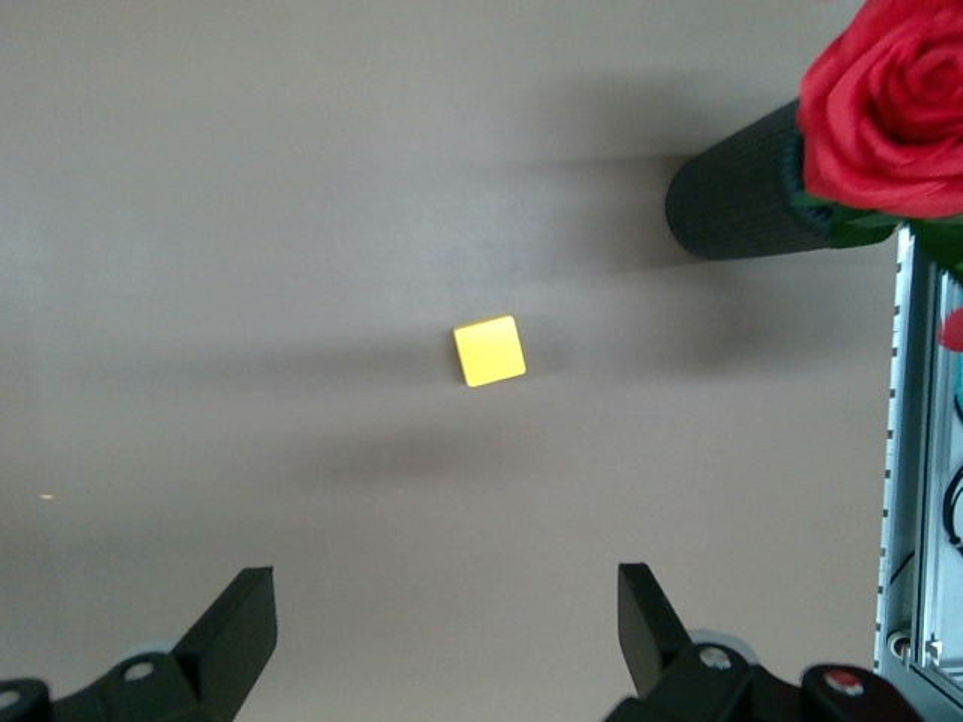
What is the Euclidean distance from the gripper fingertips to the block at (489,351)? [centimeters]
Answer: Approximately 32.3 cm.
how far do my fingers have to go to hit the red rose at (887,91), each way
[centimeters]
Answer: It needs 18.9 cm to the right, 16.8 cm up and 10.9 cm forward.
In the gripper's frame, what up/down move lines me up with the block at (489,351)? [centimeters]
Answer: The up/down move of the end effector in its own frame that lines it up with the block at (489,351) is 3.3 cm up.
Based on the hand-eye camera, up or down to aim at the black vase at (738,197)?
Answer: The gripper should go up.
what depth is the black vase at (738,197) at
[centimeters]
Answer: It's 39.2 cm away.
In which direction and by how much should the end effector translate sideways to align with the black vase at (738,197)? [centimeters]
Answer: About 18.4 cm to the right.
